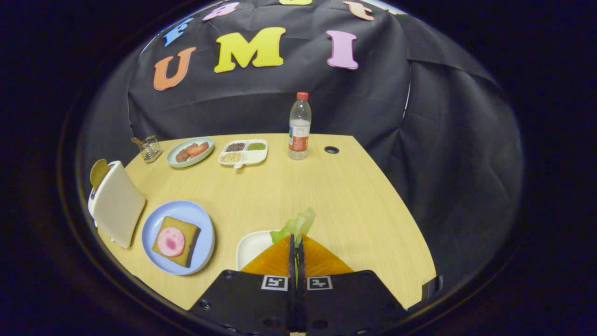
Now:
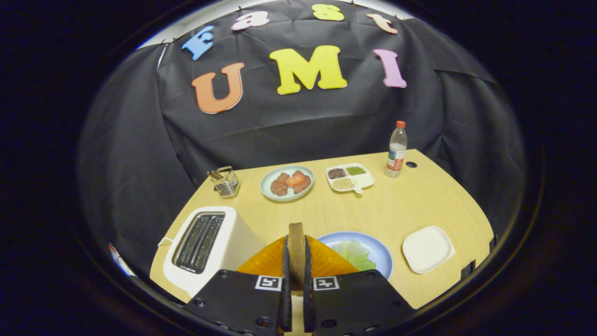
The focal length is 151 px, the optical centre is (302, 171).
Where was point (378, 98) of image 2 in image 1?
[316, 77]
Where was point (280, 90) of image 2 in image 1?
[216, 69]
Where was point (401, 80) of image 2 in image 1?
[351, 61]
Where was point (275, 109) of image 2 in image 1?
[209, 86]
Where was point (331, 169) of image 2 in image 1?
[235, 142]
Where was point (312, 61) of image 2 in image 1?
[252, 42]
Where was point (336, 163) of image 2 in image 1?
[244, 138]
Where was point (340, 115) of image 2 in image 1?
[268, 92]
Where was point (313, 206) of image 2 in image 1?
[194, 176]
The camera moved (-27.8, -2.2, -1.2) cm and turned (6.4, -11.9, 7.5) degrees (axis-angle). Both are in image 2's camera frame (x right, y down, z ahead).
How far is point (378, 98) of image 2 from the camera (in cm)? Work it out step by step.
In image 1: (316, 77)
Lens distortion: too large to triangulate
Depth by eye ~ 64.1 cm
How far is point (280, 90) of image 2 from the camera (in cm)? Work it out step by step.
In image 1: (216, 69)
Lens distortion: too large to triangulate
Depth by eye ~ 63.2 cm
